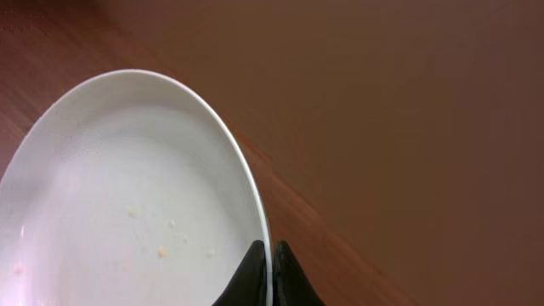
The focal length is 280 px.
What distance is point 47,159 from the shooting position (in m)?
0.155

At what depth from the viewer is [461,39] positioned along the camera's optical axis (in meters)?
0.287

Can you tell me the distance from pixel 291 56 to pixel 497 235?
347 millimetres

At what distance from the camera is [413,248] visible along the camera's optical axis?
38.9 cm

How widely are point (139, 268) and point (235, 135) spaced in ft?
1.225

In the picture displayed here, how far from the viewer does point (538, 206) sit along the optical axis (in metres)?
0.297

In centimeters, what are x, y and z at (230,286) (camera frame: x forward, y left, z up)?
(6.2, 0.9, -3.1)

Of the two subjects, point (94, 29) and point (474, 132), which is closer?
point (474, 132)

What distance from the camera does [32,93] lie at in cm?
35.7

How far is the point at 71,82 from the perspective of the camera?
402 millimetres

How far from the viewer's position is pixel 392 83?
338 millimetres

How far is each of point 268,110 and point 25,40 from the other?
1.263 feet

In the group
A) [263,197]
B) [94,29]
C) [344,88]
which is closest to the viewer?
[344,88]

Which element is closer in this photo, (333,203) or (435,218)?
(435,218)

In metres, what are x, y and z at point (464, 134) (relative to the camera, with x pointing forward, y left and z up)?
(0.313, -0.223, 0.020)

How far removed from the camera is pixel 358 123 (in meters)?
0.377

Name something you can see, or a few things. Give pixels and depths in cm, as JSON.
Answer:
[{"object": "white plate", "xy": [128, 212], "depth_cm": 14.2}]

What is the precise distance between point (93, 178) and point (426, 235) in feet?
1.295
